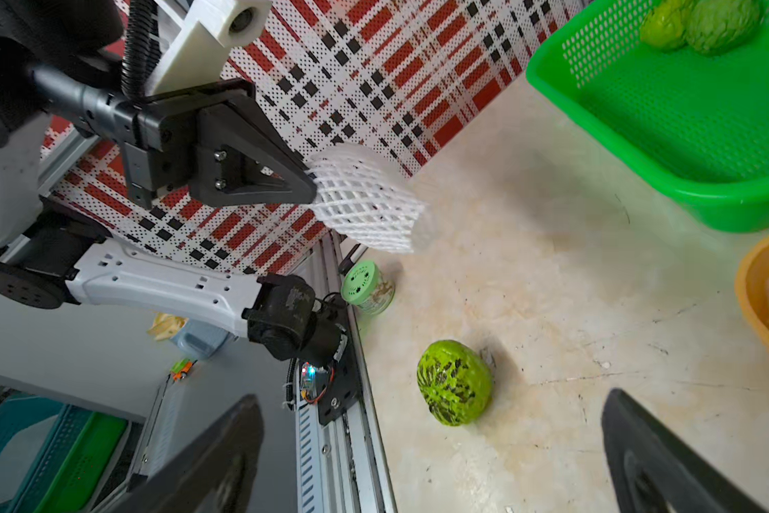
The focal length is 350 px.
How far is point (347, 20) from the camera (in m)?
0.62
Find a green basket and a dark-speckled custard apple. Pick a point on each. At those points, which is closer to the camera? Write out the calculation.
Green basket: at (88, 435), depth ≈ 91.4 cm
Dark-speckled custard apple: at (453, 373), depth ≈ 32.6 cm
Depths: 32.6 < 91.4
Closer to the camera: dark-speckled custard apple
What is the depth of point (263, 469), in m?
0.48
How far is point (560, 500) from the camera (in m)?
0.28
